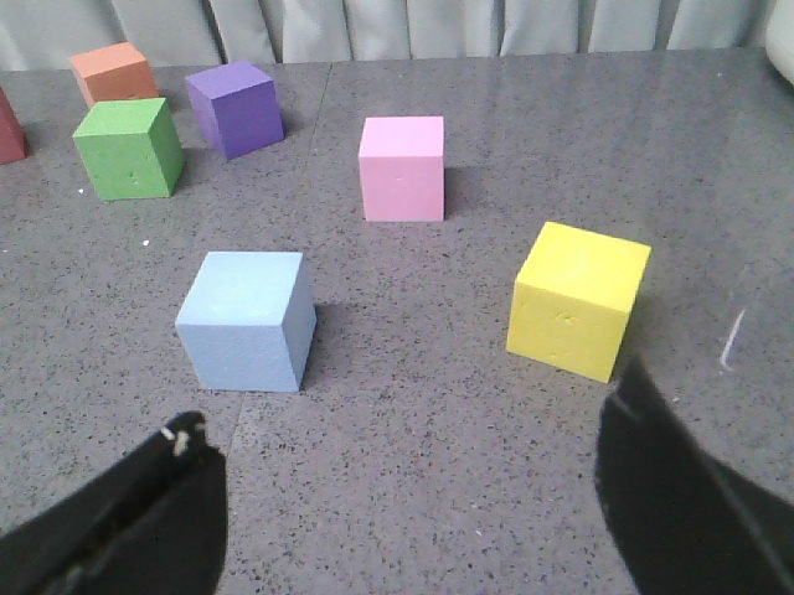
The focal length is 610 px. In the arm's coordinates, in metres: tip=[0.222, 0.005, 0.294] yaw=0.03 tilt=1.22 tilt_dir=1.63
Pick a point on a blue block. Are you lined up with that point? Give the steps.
Blue block: at (246, 321)
Going straight down, the gripper lands: below the picture
Error right in the picture: about -0.094 m
Error up in the picture: about 0.167 m
Picture right, in the arm's axes = (cos(yaw), sin(yaw)) = (cos(0.03), sin(0.03)) = (1.000, 0.030)
Picture up, in the arm's axes = (-sin(yaw), cos(yaw)) = (-0.030, 1.000)
Move = error right * picture right + error up * picture up = -0.094 * (1.000, 0.030) + 0.167 * (-0.030, 1.000) = (-0.099, 0.164) m
Goal = tip + move = (0.222, 0.005) + (-0.099, 0.164) = (0.123, 0.169) m
Distance to move = sqrt((-0.099)^2 + 0.164^2) = 0.192 m
Lined up (within 0.02 m)? 0.192 >= 0.02, so no
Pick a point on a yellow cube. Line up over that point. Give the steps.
Yellow cube: at (577, 282)
Going straight down, the gripper lands: below the picture
Error right in the picture: about 0.086 m
Error up in the picture: about 0.186 m
Picture right, in the arm's axes = (cos(yaw), sin(yaw)) = (cos(0.03), sin(0.03)) = (1.000, 0.030)
Picture up, in the arm's axes = (-sin(yaw), cos(yaw)) = (-0.030, 1.000)
Move = error right * picture right + error up * picture up = 0.086 * (1.000, 0.030) + 0.186 * (-0.030, 1.000) = (0.080, 0.189) m
Goal = tip + move = (0.222, 0.005) + (0.080, 0.189) = (0.302, 0.194) m
Distance to move = sqrt(0.080^2 + 0.189^2) = 0.205 m
Lined up already (within 0.02 m)? 0.205 >= 0.02, so no
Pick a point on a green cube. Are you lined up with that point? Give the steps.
Green cube: at (128, 143)
Going straight down, the gripper lands: below the picture
Error right in the picture: about -0.223 m
Error up in the picture: about 0.372 m
Picture right, in the arm's axes = (cos(yaw), sin(yaw)) = (cos(0.03), sin(0.03)) = (1.000, 0.030)
Picture up, in the arm's axes = (-sin(yaw), cos(yaw)) = (-0.030, 1.000)
Move = error right * picture right + error up * picture up = -0.223 * (1.000, 0.030) + 0.372 * (-0.030, 1.000) = (-0.234, 0.365) m
Goal = tip + move = (0.222, 0.005) + (-0.234, 0.365) = (-0.012, 0.370) m
Distance to move = sqrt((-0.234)^2 + 0.365^2) = 0.434 m
Lined up (within 0.02 m)? 0.434 >= 0.02, so no
